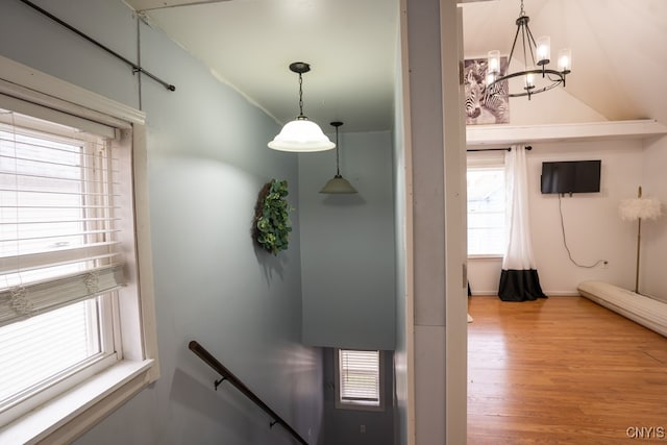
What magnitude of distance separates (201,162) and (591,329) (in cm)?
397

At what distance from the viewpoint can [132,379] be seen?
1.41 meters

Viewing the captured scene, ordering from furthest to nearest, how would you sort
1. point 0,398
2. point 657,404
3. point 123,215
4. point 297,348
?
point 297,348 → point 657,404 → point 123,215 → point 0,398

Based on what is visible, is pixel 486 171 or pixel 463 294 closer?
pixel 463 294

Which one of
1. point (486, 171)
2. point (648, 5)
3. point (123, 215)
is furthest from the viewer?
point (486, 171)

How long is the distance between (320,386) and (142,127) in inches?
185

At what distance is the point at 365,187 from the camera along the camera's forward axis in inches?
163

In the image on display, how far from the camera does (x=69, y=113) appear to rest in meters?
1.18

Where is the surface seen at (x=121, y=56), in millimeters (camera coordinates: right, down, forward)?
(-881, -688, 1388)

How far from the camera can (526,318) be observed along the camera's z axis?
3.83 m

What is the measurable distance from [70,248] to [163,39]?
1105 mm

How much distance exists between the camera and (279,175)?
3535mm

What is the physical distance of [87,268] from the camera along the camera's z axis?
1337 millimetres

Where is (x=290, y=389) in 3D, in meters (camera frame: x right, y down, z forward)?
(-0.48, 1.85, 3.70)

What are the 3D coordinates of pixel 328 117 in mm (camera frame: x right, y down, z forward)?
(-48, -1075, 3410)

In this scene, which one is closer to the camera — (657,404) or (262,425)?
(657,404)

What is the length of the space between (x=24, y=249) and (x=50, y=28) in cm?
74

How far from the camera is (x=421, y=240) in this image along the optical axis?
4.23ft

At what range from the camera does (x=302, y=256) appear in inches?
167

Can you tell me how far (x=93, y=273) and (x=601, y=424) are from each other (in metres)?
2.82

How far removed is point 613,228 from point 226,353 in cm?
516

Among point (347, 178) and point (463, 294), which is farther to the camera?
point (347, 178)

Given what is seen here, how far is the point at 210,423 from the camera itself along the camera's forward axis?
209 cm
